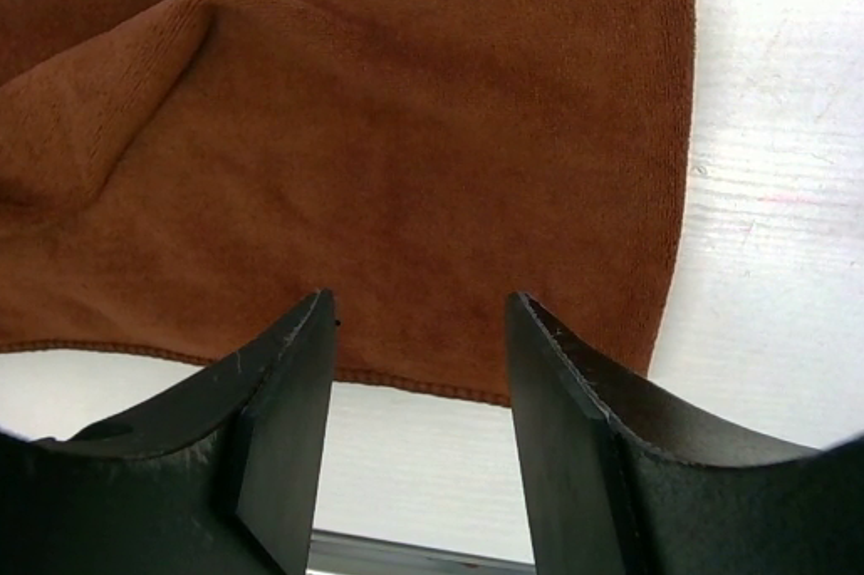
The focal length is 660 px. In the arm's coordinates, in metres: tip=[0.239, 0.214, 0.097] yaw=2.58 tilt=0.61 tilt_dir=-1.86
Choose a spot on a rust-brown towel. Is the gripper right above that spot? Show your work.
Rust-brown towel: pixel (130, 160)
Going straight down, the gripper lands at: (466, 215)
Offset right in the picture ≈ -0.122 m
Offset up in the picture ≈ 0.016 m
Picture right, in the arm's axes = (cos(yaw), sin(yaw)) = (cos(2.58), sin(2.58)) = (-0.846, 0.533)
Picture up, in the arm's axes = (-sin(yaw), cos(yaw)) = (-0.533, -0.846)
Move = offset right × picture right + offset up × picture up = -0.122 × (-0.846, 0.533) + 0.016 × (-0.533, -0.846) = (0.095, -0.079) m
Goal = tip + move = (0.239, 0.214) + (0.095, -0.079) = (0.334, 0.135) m
Length of the move = √(0.095² + (-0.079)²) = 0.124 m
Lined up (within 0.02 m)? 0.124 ≥ 0.02, so no
